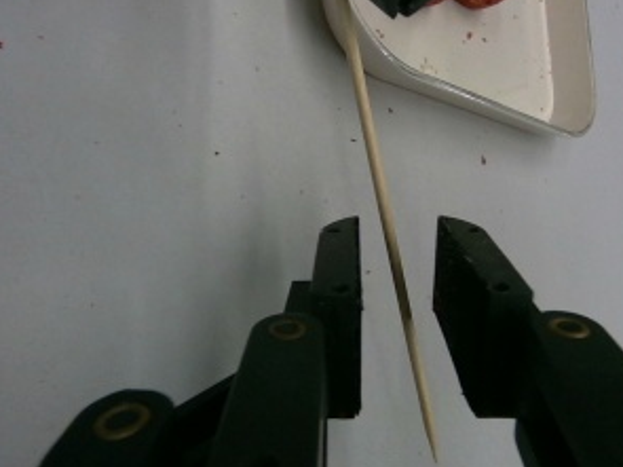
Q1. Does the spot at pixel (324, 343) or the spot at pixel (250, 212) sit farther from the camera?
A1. The spot at pixel (250, 212).

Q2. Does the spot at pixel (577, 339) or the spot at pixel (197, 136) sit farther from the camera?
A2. The spot at pixel (197, 136).

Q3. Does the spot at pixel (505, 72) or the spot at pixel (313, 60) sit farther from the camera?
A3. The spot at pixel (505, 72).

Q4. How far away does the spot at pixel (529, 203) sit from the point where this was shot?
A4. 0.192m.

